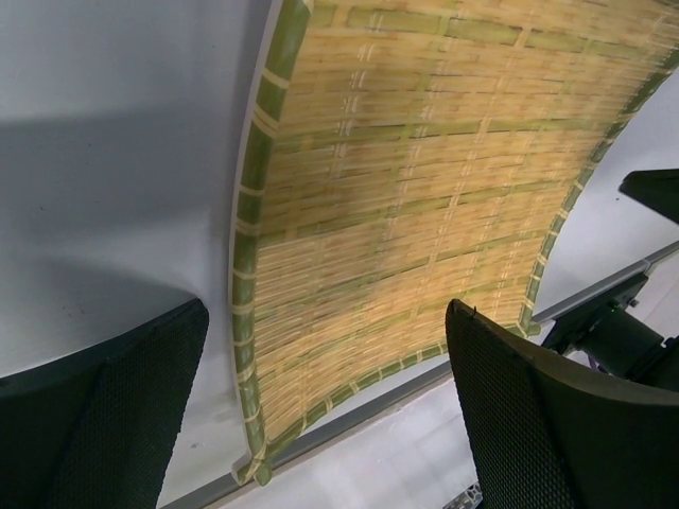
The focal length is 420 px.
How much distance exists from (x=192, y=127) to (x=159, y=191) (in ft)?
0.066

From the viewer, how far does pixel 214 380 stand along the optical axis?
177 mm

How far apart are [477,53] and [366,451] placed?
282 mm

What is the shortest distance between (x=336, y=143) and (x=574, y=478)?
0.352 ft

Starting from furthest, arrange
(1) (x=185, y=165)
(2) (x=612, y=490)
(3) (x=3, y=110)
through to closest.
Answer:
(1) (x=185, y=165) → (3) (x=3, y=110) → (2) (x=612, y=490)

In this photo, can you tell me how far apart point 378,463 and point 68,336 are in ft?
0.980

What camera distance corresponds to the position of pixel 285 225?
14.2cm

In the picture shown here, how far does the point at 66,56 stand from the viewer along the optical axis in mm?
86

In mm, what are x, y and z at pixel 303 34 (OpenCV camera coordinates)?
(-9, -55, 102)

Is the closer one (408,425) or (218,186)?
(218,186)

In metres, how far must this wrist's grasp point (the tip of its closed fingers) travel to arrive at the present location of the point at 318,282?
0.022

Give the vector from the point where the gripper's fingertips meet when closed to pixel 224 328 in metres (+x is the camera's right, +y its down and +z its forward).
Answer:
(-0.038, 0.010, 0.012)

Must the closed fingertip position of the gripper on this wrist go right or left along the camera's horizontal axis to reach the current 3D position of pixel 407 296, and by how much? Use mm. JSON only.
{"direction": "right", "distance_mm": 41}

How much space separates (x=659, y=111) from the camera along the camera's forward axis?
260mm

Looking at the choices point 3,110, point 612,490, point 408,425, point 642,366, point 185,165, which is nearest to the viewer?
point 612,490

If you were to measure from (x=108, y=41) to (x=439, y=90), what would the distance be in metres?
0.104

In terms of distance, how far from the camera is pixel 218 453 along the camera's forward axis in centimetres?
21.5

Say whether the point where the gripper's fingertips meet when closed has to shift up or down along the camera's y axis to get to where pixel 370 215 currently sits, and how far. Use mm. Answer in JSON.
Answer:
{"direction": "up", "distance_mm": 34}

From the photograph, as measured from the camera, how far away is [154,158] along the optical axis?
10.8cm

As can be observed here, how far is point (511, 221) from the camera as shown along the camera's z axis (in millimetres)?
227

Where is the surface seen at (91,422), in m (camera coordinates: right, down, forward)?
(-0.049, 0.032, 0.081)

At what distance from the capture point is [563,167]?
8.70 inches

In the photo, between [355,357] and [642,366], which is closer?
[355,357]

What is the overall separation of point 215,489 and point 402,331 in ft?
0.450

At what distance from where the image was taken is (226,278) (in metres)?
0.147

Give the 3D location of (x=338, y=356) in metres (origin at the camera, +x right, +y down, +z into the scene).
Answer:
(0.000, 0.049, 0.207)

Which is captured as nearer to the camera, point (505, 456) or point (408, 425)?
point (505, 456)
